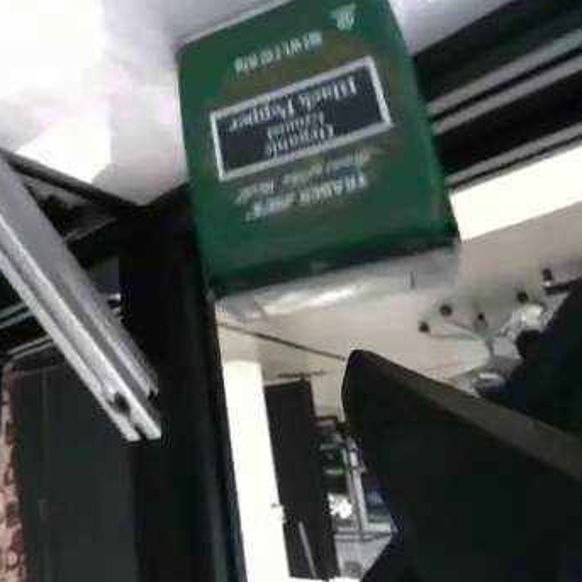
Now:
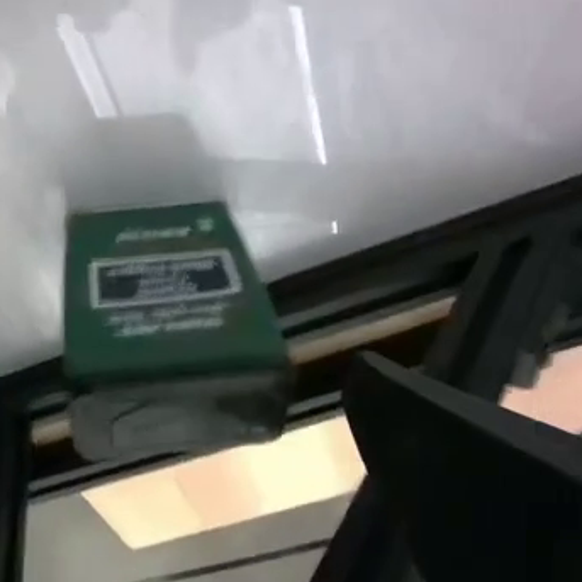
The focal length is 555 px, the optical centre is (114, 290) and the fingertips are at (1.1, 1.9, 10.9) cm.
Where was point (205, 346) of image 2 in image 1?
[350, 221]
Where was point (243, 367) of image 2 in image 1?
[396, 250]
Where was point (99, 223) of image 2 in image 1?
[210, 50]
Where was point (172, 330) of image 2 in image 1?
[309, 199]
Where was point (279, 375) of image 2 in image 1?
[438, 255]
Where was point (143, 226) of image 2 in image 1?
[263, 42]
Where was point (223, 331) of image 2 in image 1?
[370, 194]
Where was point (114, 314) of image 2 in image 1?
[243, 187]
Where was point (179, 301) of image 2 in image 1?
[314, 155]
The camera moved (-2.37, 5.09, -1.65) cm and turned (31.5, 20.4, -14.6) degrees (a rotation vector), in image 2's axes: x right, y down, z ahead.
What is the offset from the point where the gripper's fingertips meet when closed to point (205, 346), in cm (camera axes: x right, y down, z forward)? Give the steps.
Same point in image 1: (350, 221)
Lens distortion: small
Corrected for the turn = (350, 221) rotated by (-31.5, -20.4, 14.6) degrees = (119, 575)
Disparity in y = 575 − 346 = 229 px
Pixels from centre = 575 − 290 = 285 px
Depth = (focal length × move down − pixels from centre × move ahead) ÷ disparity = (555 × 5.09 − 285 × (-1.65)) ÷ 229 = (2824.95 − (-470.25)) ÷ 229 = 3295.2 ÷ 229 = 14.4 cm
Right of the camera = (x − centre x) × depth ÷ focal length = (205 − 114) × 14.4 ÷ 555 = 2.4 cm
Down from the camera = (y − centre y) × depth ÷ focal length = (346 − 290) × 14.4 ÷ 555 = 1.5 cm
Offset = (right, down, depth) − fingertips = (2.4, 1.5, 14.4) − (1.1, 1.9, 10.9) = (1.3, -0.4, 3.5) cm
Between the fingers? no
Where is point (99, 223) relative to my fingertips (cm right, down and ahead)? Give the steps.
Same point in image 1: (210, 50)
Lens distortion: small
Corrected for the turn = (210, 50) rotated by (-31.5, -20.4, 14.6) degrees = (23, 374)
Disparity in y = 374 − 223 = 151 px
Pixels from centre = 374 − 290 = 84 px
Depth = (focal length × move down − pixels from centre × move ahead) ÷ disparity = (555 × 5.09 − 84 × (-1.65)) ÷ 151 = (2824.95 − (-138.6)) ÷ 151 = 2963.55 ÷ 151 = 19.6 cm
Right of the camera = (x − centre x) × depth ÷ focal length = (99 − 114) × 19.6 ÷ 555 = -0.5 cm
Down from the camera = (y − centre y) × depth ÷ focal length = (223 − 290) × 19.6 ÷ 555 = -2.4 cm
Offset = (right, down, depth) − fingertips = (-0.5, -2.4, 19.6) − (1.1, 1.9, 10.9) = (-1.6, -4.3, 8.7) cm
Between the fingers? no
